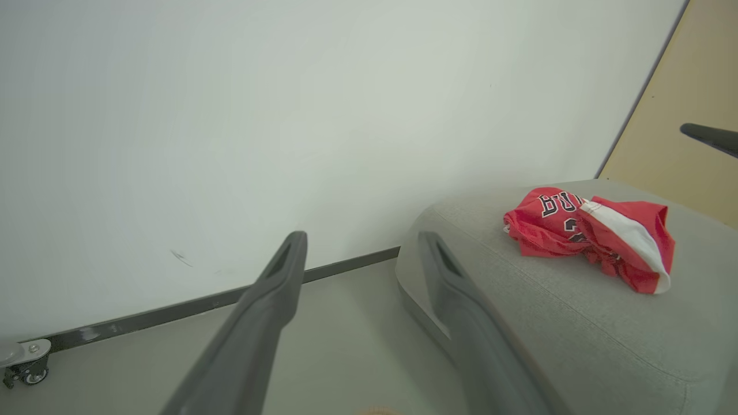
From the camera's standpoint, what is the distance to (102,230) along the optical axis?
1.583ft

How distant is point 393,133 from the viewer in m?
0.722

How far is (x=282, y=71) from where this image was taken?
522 mm

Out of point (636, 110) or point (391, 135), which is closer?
point (391, 135)

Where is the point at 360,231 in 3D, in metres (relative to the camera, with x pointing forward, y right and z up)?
(0.834, -0.024, -0.102)

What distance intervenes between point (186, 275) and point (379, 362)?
47.2cm

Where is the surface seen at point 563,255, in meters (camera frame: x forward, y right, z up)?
(0.460, 0.326, -0.096)

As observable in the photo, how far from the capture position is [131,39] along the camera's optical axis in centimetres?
39.3

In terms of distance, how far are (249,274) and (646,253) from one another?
0.768m

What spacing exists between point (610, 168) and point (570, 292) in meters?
1.595

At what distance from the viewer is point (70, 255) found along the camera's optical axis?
47.1 centimetres

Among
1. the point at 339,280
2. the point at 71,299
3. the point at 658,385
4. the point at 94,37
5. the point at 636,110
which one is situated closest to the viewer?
the point at 658,385

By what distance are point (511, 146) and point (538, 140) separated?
18.0 cm

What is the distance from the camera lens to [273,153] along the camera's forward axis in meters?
0.586

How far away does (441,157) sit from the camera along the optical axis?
2.844 ft

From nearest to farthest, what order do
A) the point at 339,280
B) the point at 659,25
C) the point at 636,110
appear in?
the point at 339,280 → the point at 659,25 → the point at 636,110

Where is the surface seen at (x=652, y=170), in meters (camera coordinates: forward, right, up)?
(1.389, 1.480, 0.142)

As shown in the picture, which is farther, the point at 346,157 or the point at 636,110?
the point at 636,110

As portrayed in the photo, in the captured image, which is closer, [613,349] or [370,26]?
[613,349]

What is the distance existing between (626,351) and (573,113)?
1.135m

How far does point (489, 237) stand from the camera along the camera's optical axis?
20.54 inches

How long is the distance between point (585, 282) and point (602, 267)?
0.048m

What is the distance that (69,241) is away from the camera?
1.514 feet
